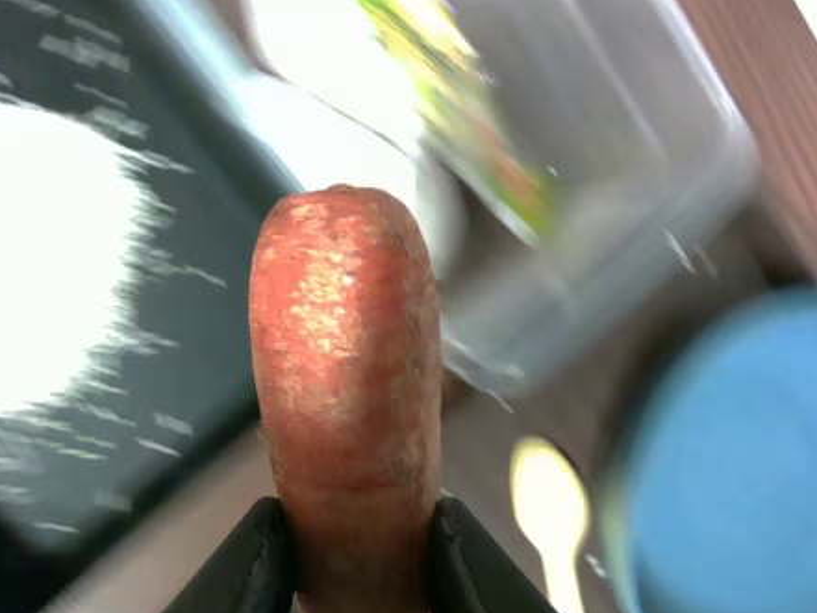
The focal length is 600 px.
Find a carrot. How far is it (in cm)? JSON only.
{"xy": [343, 287], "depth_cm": 7.5}
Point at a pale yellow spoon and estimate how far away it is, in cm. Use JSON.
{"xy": [551, 500], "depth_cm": 29.2}
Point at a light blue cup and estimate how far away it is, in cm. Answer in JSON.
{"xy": [767, 512], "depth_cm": 32.0}
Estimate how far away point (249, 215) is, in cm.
25.6
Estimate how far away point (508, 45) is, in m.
0.281
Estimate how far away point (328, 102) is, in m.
0.245
